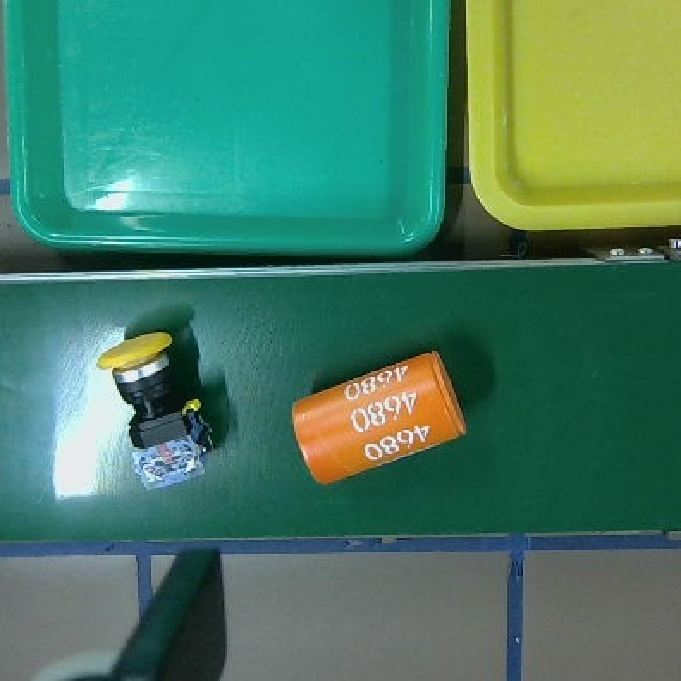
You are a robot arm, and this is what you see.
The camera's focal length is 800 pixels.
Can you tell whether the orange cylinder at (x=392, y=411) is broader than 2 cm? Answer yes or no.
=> yes
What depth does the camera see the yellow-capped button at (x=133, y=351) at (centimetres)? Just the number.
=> 41.6
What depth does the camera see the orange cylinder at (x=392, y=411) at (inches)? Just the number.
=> 16.0
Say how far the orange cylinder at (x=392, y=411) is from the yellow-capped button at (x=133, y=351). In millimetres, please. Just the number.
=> 139
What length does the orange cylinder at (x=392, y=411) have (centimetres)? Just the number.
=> 8.3
